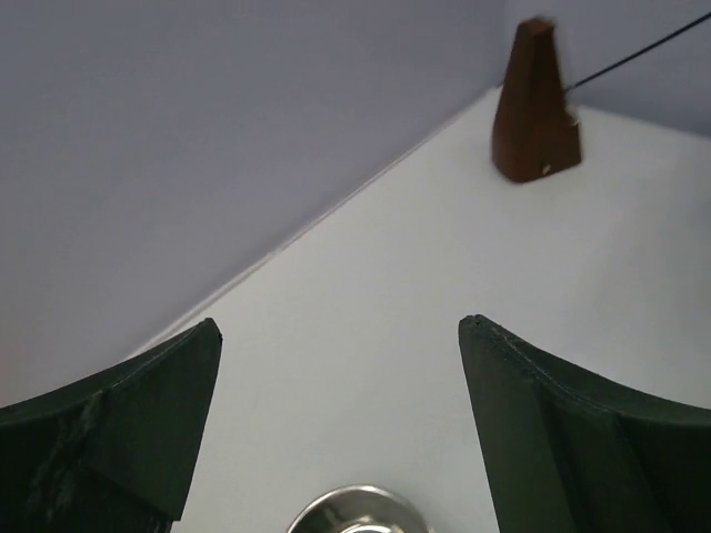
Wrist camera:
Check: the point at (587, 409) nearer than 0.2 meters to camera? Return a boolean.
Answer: True
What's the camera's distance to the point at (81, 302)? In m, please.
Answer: Around 0.512 meters
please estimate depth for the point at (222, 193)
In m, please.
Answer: Around 0.567 meters
